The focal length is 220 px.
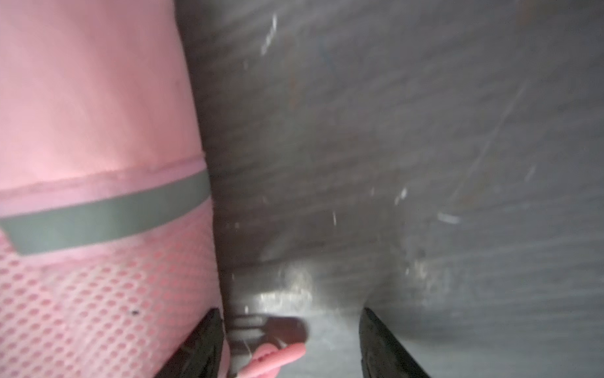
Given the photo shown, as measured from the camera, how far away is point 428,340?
92 millimetres

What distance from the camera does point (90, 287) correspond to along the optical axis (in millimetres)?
55

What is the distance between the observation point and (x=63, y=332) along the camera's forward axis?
0.06 meters

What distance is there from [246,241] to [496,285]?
0.10 m

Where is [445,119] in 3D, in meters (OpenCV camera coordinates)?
(0.047, -0.021, 0.075)

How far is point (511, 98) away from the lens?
2.79 inches

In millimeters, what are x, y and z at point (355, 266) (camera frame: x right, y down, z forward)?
(22, 30, 91)

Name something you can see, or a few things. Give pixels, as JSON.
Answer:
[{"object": "mesh side pocket", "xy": [76, 301]}]

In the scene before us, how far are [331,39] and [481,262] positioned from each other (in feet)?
0.30

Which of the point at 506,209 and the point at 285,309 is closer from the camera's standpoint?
the point at 506,209

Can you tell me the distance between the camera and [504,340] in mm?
86

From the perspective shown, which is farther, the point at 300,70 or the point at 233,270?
the point at 233,270

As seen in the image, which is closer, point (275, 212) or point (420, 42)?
point (420, 42)

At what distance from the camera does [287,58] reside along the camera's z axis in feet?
0.26

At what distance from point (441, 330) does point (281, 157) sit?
0.299ft

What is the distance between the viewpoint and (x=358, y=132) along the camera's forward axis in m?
0.08

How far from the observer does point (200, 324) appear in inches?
3.05

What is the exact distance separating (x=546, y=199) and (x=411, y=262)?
0.04m
